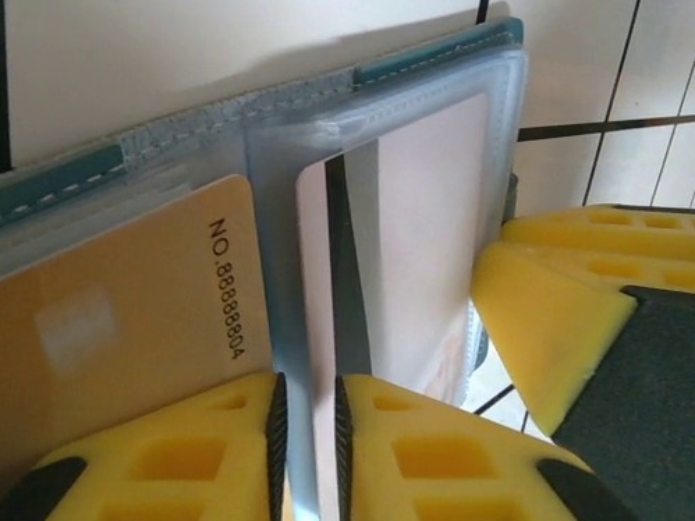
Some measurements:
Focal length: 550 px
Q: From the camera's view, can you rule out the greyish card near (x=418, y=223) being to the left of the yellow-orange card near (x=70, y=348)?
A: Yes
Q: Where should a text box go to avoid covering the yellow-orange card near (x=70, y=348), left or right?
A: Right
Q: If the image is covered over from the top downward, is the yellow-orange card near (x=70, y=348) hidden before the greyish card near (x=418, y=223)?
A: No
